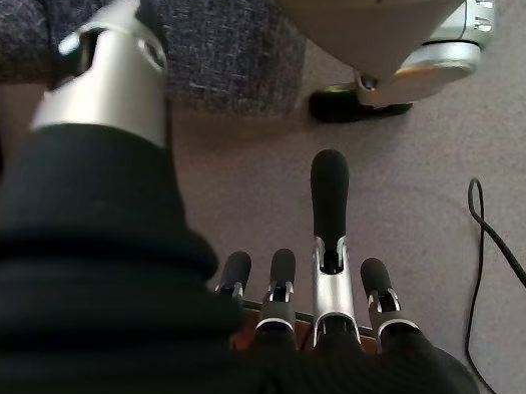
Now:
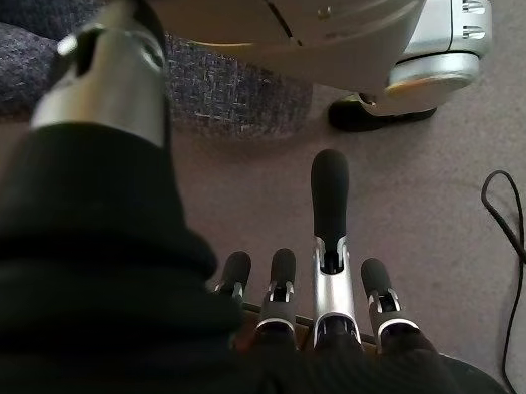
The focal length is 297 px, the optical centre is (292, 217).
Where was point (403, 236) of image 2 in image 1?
[378, 225]
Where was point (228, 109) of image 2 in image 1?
[227, 81]
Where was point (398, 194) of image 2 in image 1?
[374, 185]
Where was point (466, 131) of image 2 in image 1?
[439, 126]
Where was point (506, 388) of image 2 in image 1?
[469, 368]
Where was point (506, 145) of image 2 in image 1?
[474, 140]
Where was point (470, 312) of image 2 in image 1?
[438, 297]
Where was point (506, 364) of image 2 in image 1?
[469, 345]
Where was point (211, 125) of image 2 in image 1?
[207, 97]
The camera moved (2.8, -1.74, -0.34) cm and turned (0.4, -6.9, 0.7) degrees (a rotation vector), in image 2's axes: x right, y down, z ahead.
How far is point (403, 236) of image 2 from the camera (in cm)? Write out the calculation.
Match in image 1: (378, 225)
Lens distortion: small
With the camera's turn undone = (378, 225) rotated by (-0.4, 6.9, -0.7) degrees = (419, 226)
Parallax in x = 419 − 403 = 16 px
Pixels from centre = 419 − 292 = 127 px
Depth = (focal length × move right − pixels from centre × move ahead) / parallax = (297 × 2.8 − 127 × (-0.34)) / 16 = (831.6 − (-43.18)) / 16 = 874.78 / 16 = 54.7 cm
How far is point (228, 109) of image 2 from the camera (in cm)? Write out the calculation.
Match in image 1: (227, 81)
Lens distortion: small
With the camera's turn undone = (227, 81) rotated by (-0.4, 6.9, -0.7) degrees = (262, 87)
Parallax in x = 262 − 228 = 34 px
Pixels from centre = 262 − 292 = -30 px
Depth = (focal length × move right − pixels from centre × move ahead) / parallax = (297 × 2.8 − (-30) × (-0.34)) / 34 = (831.6 − 10.2) / 34 = 821.4 / 34 = 24.2 cm
